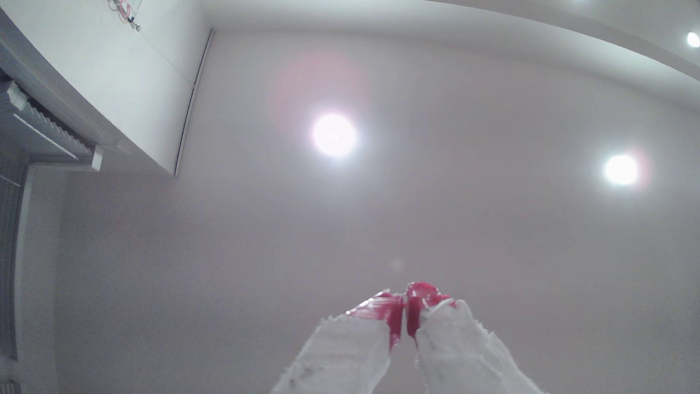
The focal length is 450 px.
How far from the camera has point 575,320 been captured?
96.2 cm

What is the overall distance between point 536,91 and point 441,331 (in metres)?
1.126

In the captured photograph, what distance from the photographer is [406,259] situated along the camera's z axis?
0.982 meters

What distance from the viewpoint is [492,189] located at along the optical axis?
3.342 ft

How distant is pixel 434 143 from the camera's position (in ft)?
3.398

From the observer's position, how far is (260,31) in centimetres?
108.4

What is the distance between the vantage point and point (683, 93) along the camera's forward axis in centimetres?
103.5

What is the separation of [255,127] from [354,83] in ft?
0.859

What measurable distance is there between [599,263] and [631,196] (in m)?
0.221

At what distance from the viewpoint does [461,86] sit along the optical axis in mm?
1068

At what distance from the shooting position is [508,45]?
41.06 inches

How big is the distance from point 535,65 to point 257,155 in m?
0.762

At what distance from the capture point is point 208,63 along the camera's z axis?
1.066 metres

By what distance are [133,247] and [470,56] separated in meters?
0.984

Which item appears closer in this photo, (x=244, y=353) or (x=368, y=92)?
(x=244, y=353)

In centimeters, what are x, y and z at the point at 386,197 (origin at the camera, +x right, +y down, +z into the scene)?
(4.1, -1.9, 100.7)

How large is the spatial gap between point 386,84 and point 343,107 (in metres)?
0.120

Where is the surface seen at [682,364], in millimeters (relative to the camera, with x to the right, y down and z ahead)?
(963, 486, 936)

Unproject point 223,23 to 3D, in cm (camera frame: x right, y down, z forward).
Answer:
(-38.1, -48.4, 104.5)

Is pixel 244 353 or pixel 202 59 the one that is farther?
pixel 202 59
